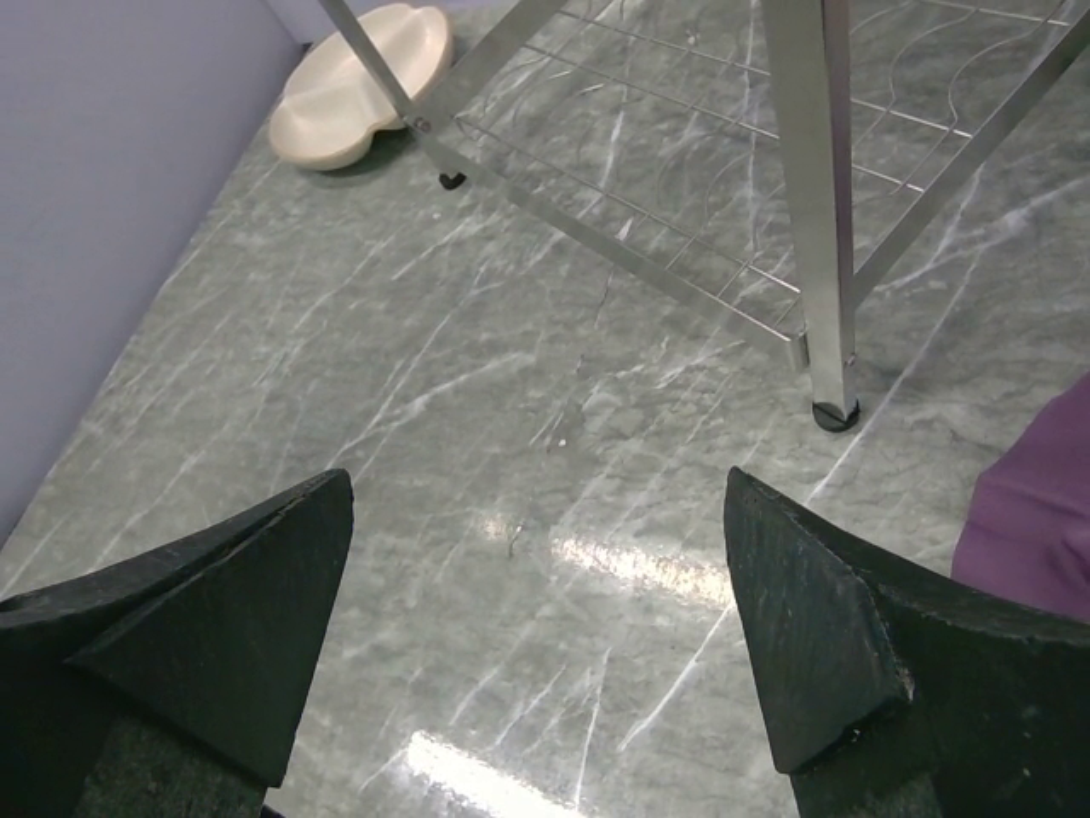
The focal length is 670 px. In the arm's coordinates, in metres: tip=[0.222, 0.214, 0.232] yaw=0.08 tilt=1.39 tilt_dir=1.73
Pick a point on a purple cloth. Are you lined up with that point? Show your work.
Purple cloth: at (1024, 546)
Where the gripper would land, going straight down: (737, 644)
Gap right in the picture ≈ 0.130 m
Gap up in the picture ≈ 0.031 m
Picture right, in the arm's axes = (cos(yaw), sin(yaw)) = (cos(0.08), sin(0.08)) = (0.997, 0.080)
Picture up, in the arm's axes = (-sin(yaw), cos(yaw)) = (-0.080, 0.997)
Move = gap right · picture right + gap up · picture up = 0.130 · (0.997, 0.080) + 0.031 · (-0.080, 0.997) = (0.127, 0.041) m
New position = tip + move = (0.222, 0.214) + (0.127, 0.041) = (0.349, 0.255) m
Distance to move = √(0.127² + 0.041²) = 0.133 m
Lined up (within 0.02 m)? 0.133 ≥ 0.02, so no
